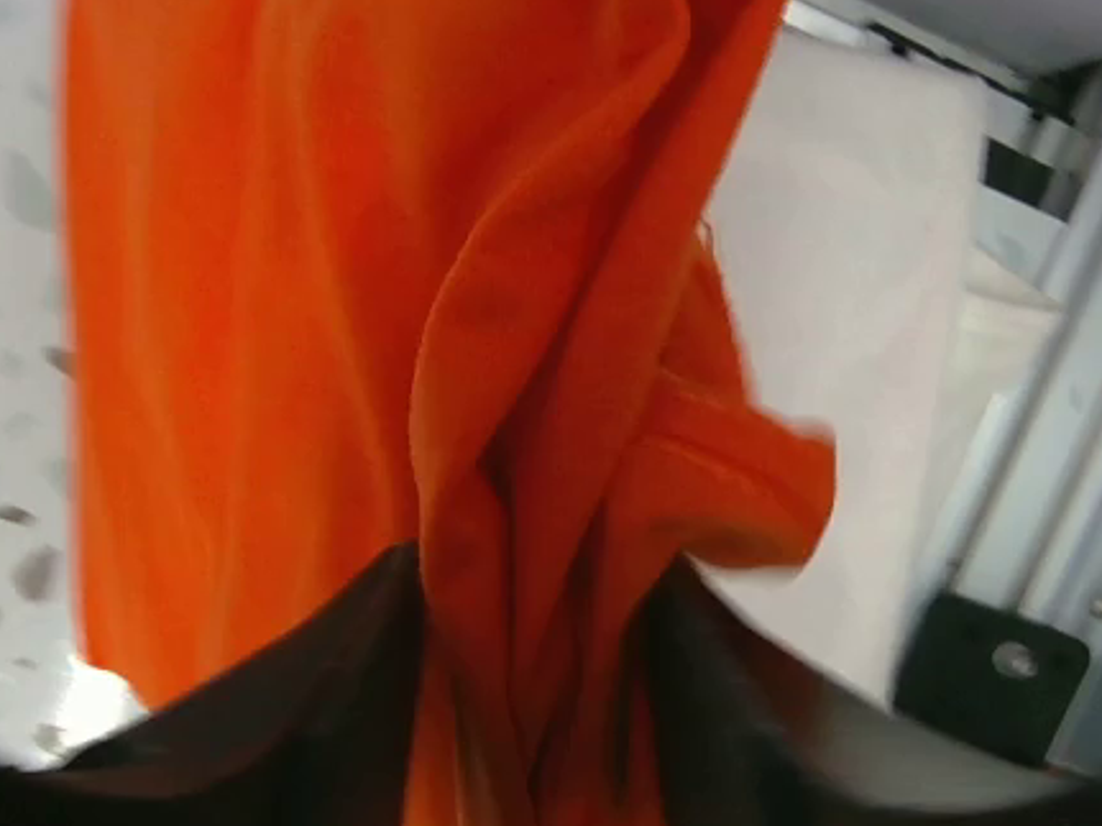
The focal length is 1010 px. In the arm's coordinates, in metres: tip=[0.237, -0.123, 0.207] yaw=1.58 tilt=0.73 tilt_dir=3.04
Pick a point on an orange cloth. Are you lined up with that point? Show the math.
Orange cloth: pixel (400, 139)
Where the gripper would land if lowered straight down: (527, 571)
Gap right in the picture: about -0.017 m
Gap up in the picture: about 0.061 m
Picture right, in the arm's axes = (cos(yaw), sin(yaw)) = (cos(1.58), sin(1.58)) = (-0.009, 1.000)
Picture up, in the arm's axes = (-sin(yaw), cos(yaw)) = (-1.000, -0.009)
Move = gap right * picture right + gap up * picture up = -0.017 * (-0.009, 1.000) + 0.061 * (-1.000, -0.009) = (-0.061, -0.018) m
Goal = tip + move = (0.237, -0.123) + (-0.061, -0.018) = (0.176, -0.141) m
Length of the move = sqrt((-0.061)^2 + (-0.018)^2) = 0.064 m
Lined up (within 0.02 m)? 0.064 >= 0.02, so no
